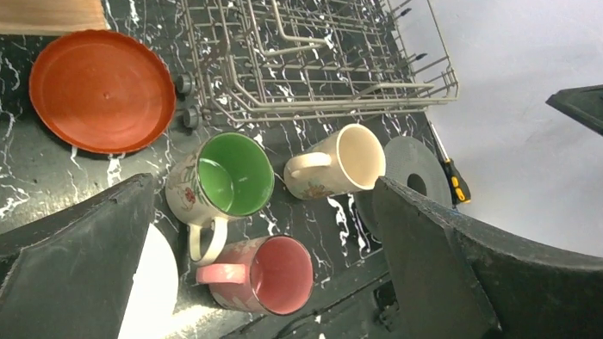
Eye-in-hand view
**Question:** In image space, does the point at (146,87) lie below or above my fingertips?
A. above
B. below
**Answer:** A

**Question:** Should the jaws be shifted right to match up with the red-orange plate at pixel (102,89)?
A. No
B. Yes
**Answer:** A

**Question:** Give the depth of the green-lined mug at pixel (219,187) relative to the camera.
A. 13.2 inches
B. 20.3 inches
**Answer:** B

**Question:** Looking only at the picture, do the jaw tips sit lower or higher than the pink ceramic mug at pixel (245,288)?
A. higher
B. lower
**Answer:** A

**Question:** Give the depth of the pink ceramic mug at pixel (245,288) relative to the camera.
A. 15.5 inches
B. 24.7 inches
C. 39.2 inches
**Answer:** A

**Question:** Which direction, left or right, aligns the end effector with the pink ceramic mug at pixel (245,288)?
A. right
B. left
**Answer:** B

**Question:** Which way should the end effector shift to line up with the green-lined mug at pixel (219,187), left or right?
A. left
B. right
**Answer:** A

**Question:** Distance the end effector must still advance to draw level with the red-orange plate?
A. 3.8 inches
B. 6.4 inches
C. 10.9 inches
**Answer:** C

